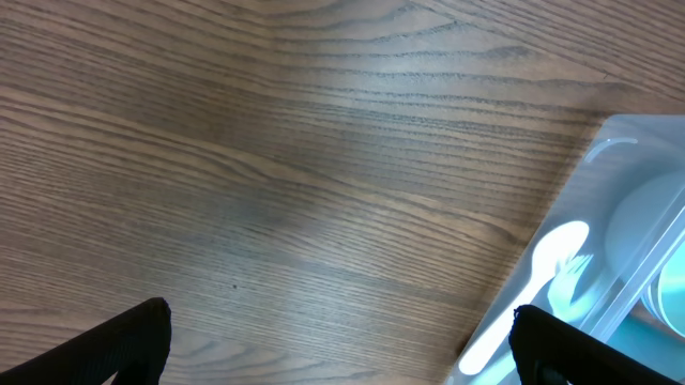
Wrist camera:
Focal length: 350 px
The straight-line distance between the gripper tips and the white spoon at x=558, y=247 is 24.2 cm.
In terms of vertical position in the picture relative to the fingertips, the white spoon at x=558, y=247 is further up.
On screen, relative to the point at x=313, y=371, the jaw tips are higher.
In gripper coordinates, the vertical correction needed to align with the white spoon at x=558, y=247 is 8.4 cm down.
